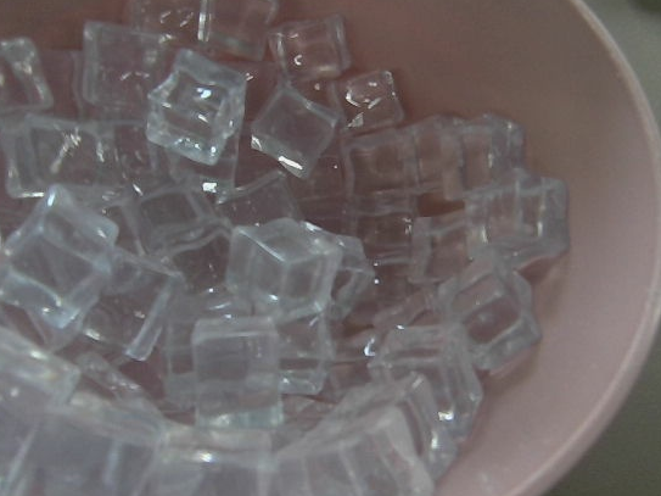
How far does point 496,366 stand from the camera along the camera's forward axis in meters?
0.152

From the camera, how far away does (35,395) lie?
0.366 feet

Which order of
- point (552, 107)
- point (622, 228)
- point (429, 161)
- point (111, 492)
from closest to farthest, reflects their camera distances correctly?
point (111, 492) → point (622, 228) → point (552, 107) → point (429, 161)

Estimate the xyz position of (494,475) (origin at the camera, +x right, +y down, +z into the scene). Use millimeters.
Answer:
(33, 46, 114)

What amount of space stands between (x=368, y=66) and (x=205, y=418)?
0.139 m

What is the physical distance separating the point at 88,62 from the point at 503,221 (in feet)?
0.472

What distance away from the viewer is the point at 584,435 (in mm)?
106

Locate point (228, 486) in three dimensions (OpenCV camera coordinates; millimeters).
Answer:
(-20, 46, 109)

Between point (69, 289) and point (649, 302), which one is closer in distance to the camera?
point (649, 302)

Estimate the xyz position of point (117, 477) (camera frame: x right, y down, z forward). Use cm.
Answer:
(-4.1, 4.4, 10.8)

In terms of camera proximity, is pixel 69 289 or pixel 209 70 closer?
pixel 69 289

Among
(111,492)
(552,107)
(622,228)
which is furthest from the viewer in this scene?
(552,107)

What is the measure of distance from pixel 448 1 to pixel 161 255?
128 millimetres

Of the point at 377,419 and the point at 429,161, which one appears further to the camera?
the point at 429,161

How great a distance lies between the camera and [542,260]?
0.542 ft

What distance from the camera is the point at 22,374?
11.3 cm

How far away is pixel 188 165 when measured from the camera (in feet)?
0.634

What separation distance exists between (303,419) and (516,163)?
10.6cm

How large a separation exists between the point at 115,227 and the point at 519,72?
13.7cm

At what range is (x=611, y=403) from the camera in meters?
0.110

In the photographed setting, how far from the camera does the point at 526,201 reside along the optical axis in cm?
17.4

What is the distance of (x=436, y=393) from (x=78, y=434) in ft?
0.268

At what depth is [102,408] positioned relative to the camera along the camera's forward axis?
117 mm
